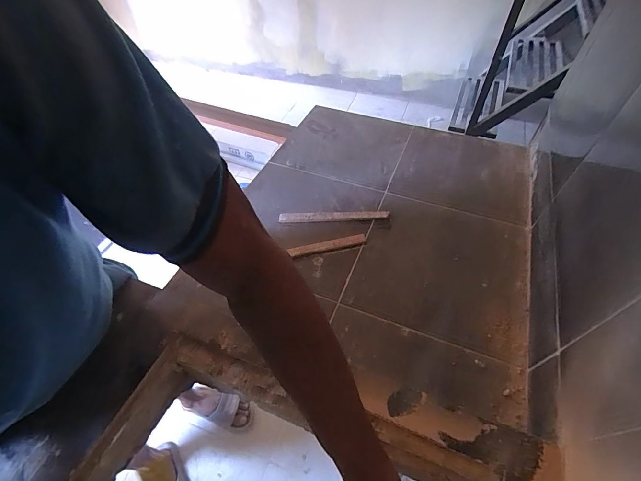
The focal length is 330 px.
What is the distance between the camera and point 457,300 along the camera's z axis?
55.8cm

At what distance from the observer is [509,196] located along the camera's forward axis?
2.360ft

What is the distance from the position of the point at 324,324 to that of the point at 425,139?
0.731 m

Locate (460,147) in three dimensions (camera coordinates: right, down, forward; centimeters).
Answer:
(35.5, -23.5, 82.9)

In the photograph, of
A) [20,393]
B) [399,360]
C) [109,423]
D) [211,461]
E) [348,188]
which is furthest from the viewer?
[211,461]

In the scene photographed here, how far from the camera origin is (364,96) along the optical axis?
2.645 meters

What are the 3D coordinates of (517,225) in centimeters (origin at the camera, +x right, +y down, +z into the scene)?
(39.6, -2.9, 65.7)

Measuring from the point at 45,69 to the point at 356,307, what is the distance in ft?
1.600

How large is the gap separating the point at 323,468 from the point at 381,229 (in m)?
0.845

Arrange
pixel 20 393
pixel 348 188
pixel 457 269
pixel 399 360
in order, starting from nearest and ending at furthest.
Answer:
pixel 20 393 < pixel 399 360 < pixel 457 269 < pixel 348 188

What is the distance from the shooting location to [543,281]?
20.45 inches

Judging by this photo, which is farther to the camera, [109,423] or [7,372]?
[109,423]

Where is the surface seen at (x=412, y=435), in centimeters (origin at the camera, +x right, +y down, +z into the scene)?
(10.1, 21.5, 36.0)

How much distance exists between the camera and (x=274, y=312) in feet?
0.904

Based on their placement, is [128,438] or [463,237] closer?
[128,438]

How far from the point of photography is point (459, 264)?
0.602m

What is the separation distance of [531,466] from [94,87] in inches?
18.68

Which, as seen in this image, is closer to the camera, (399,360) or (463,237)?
(399,360)

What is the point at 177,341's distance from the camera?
436 millimetres

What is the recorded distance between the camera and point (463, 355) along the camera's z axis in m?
0.495

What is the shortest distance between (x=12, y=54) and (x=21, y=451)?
0.435m

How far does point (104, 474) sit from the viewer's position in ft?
1.203

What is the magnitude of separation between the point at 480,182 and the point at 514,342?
39.2 cm
